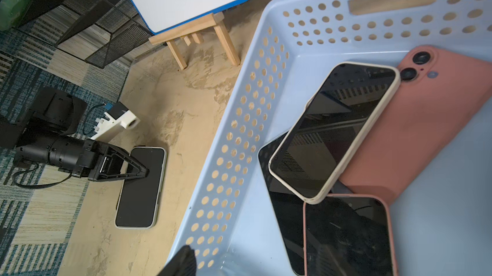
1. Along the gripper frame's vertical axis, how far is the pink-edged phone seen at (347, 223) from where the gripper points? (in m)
Down by 0.057 metres
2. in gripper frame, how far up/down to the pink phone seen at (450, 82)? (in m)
Up by 0.058 metres
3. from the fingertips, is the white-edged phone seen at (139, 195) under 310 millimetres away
Nope
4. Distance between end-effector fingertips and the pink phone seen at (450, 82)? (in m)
0.220 metres
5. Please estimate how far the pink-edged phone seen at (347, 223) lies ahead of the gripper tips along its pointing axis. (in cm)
7.5 centimetres
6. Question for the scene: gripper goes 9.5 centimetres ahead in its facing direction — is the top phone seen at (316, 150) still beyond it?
Yep
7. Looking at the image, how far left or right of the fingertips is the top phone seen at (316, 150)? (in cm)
Right by 6.5 centimetres
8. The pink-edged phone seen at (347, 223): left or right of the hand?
Right
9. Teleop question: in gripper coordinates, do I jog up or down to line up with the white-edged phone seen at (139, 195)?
Down
